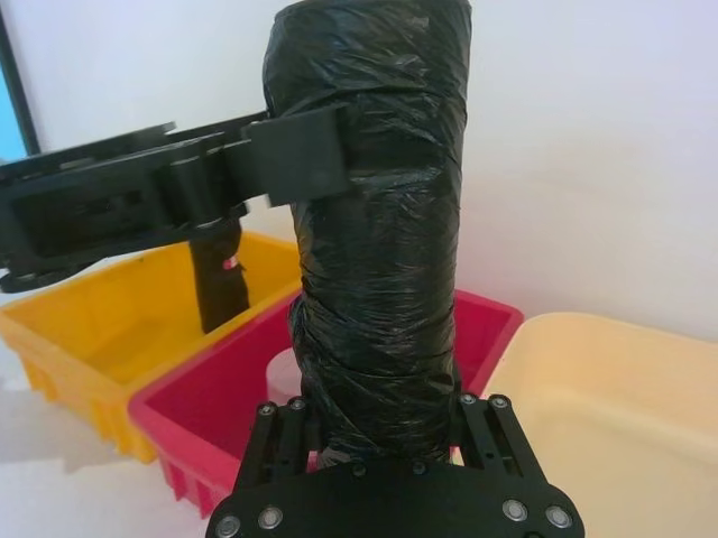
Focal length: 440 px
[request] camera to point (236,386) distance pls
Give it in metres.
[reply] about 0.332 m
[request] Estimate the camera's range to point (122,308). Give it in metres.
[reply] about 0.438 m
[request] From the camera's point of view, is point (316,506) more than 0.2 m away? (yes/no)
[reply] no
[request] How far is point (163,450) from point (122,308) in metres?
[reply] about 0.247 m
